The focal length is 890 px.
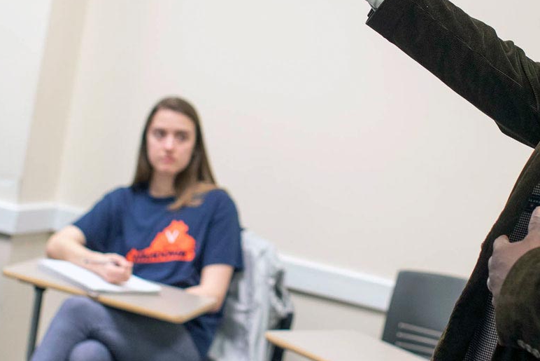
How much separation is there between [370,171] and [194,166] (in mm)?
694

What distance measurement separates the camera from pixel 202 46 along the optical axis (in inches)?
150

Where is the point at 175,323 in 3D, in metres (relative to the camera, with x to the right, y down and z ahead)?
(-0.31, 0.47, 2.99)

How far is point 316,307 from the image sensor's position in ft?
11.7

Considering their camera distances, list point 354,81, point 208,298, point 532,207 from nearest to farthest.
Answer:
1. point 532,207
2. point 208,298
3. point 354,81

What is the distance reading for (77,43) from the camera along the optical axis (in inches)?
157

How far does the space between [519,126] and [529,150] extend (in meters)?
1.79

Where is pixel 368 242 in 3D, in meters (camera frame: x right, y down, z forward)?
(0.39, 0.24, 3.49)

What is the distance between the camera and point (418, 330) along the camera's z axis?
311cm

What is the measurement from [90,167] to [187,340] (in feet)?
4.24

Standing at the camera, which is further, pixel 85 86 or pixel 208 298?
pixel 85 86

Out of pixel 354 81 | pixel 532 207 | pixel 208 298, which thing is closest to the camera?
pixel 532 207

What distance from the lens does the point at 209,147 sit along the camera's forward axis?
12.5 feet

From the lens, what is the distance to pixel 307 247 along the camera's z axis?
11.8 ft

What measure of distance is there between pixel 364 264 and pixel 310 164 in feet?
1.50

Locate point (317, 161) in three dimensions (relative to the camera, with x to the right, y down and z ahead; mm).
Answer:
(191, -77, 3587)

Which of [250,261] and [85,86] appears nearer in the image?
[250,261]

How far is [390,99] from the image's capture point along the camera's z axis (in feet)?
11.4

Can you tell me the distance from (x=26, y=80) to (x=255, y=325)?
1468 mm

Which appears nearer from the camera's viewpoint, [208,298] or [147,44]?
[208,298]

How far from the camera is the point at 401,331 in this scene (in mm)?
3147

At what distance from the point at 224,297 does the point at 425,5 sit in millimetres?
1913

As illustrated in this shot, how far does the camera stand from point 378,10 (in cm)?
139
